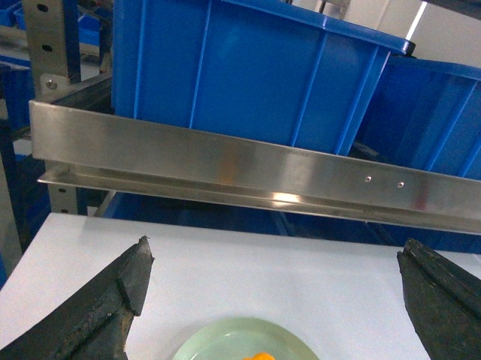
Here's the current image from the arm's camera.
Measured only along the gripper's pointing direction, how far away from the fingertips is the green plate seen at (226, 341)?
About 5.0in.
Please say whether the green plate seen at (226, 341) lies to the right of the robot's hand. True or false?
False.
